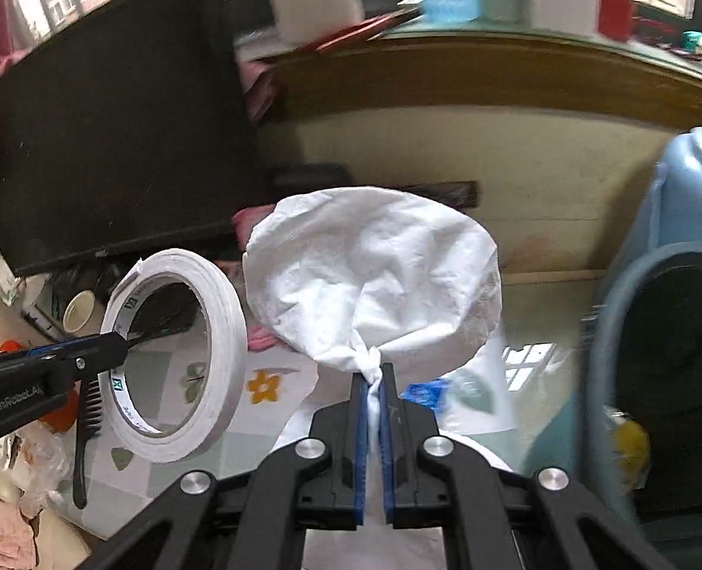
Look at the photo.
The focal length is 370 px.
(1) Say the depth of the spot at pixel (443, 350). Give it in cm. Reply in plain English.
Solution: The distance between the lens and the spot at pixel (443, 350) is 12.2 cm.
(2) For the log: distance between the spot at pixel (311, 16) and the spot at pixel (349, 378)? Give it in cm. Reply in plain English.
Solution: distance from the spot at pixel (311, 16) to the spot at pixel (349, 378) is roughly 39.4 cm
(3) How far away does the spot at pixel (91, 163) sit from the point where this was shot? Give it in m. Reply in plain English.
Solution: Measured from the camera, the spot at pixel (91, 163) is 0.339 m away.
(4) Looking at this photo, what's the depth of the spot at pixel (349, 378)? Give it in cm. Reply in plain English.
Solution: From the lens, the spot at pixel (349, 378) is about 12.1 cm away.
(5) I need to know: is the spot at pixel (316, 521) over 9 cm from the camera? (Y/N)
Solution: N
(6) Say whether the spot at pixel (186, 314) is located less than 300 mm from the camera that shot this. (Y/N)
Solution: N
